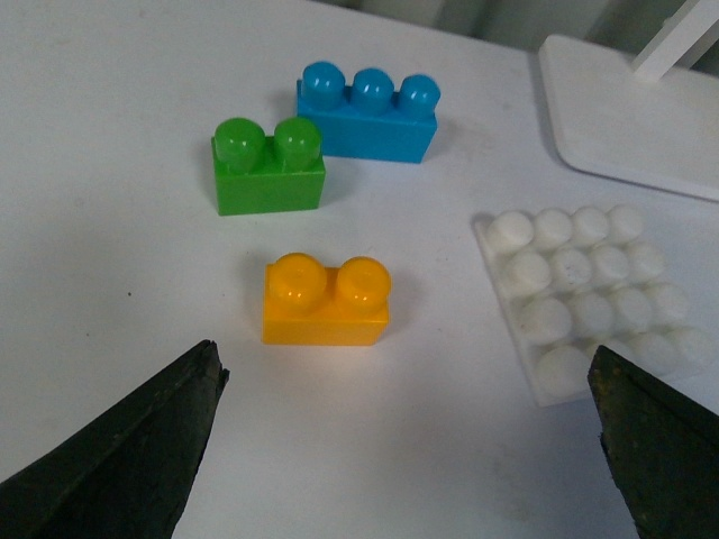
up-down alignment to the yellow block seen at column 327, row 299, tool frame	2.0 in down
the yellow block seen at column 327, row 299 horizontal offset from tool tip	0.9 in to the left
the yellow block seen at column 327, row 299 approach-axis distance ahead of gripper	4.3 in
